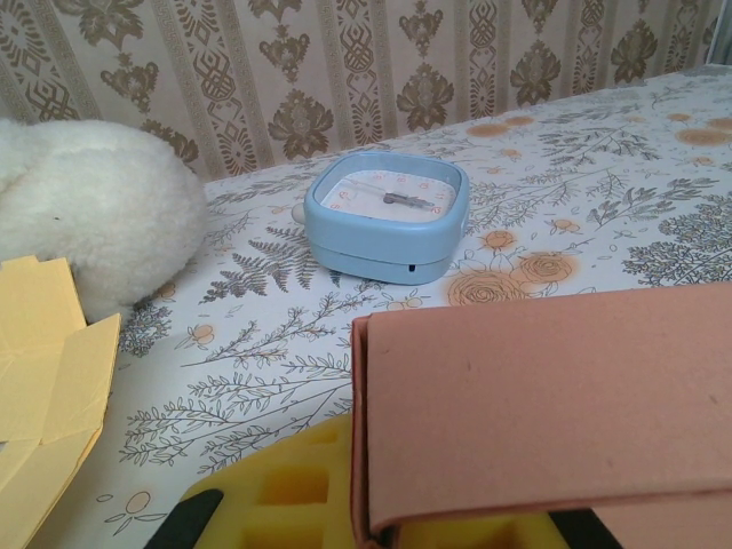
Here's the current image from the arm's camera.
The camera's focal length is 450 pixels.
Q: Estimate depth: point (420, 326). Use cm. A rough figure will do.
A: Relative to the camera, point (420, 326) sits at a depth of 7 cm.
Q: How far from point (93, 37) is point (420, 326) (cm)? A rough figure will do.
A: Measured point to point, point (420, 326) and point (93, 37) are 44 cm apart.
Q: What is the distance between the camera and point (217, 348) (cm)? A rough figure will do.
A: In camera coordinates, point (217, 348) has a depth of 23 cm.
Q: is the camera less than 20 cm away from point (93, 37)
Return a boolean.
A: False
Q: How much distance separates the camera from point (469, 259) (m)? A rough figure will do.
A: The estimated depth of point (469, 259) from the camera is 0.27 m.
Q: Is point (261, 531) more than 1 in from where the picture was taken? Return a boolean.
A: True
